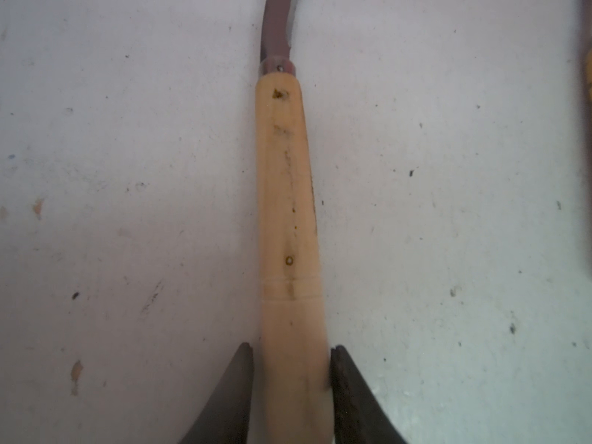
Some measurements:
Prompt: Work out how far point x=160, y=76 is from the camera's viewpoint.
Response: 11.3 centimetres

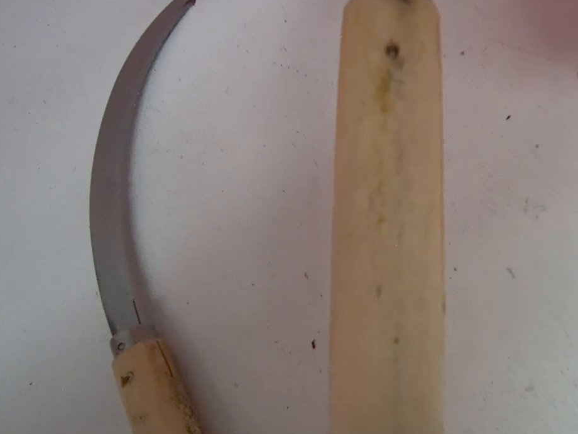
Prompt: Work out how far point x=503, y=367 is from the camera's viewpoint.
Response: 13.4 centimetres

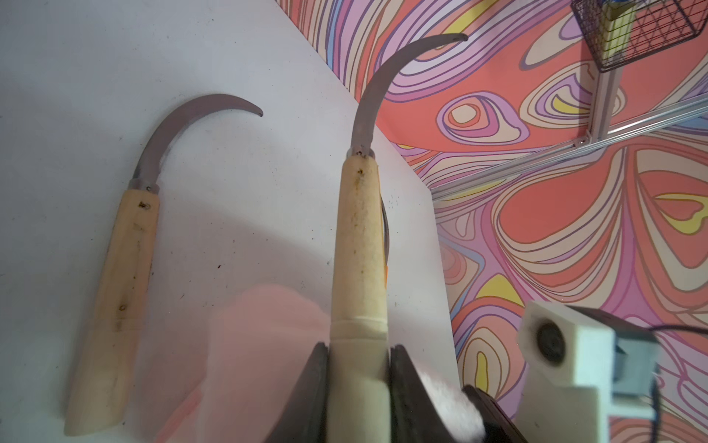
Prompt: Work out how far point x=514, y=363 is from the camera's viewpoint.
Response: 60.6 centimetres

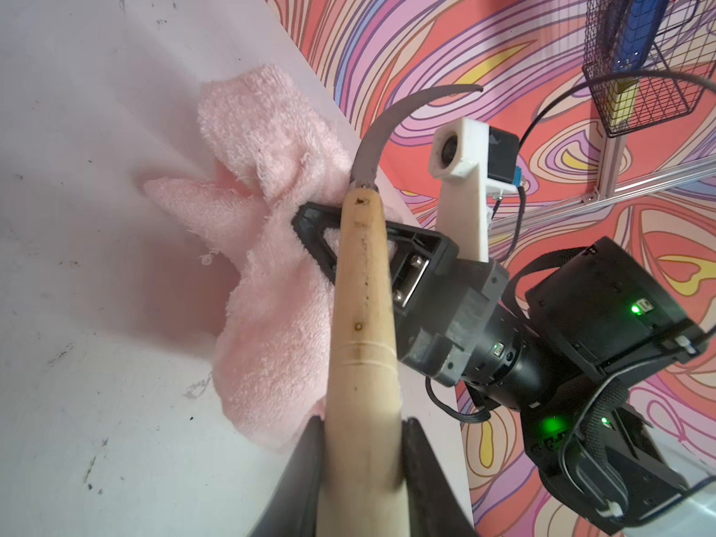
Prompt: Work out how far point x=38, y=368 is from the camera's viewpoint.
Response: 14.1 centimetres

